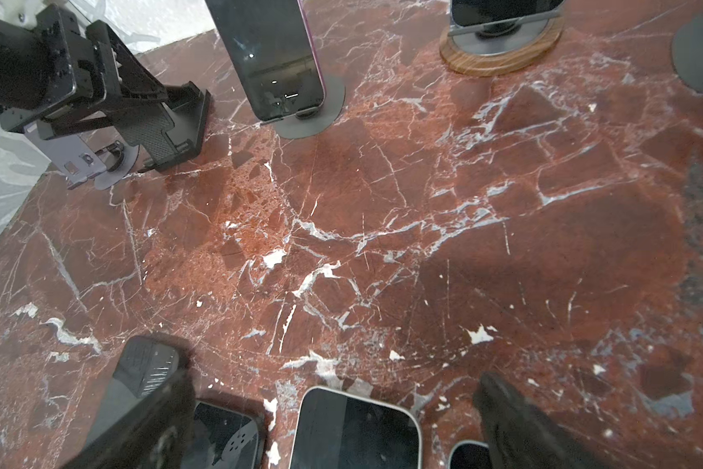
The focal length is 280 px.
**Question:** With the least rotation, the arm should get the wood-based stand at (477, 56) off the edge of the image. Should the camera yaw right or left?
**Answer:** left

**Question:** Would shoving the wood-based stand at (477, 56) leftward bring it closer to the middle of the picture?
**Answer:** yes

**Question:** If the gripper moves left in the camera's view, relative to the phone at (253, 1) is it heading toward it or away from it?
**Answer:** toward it

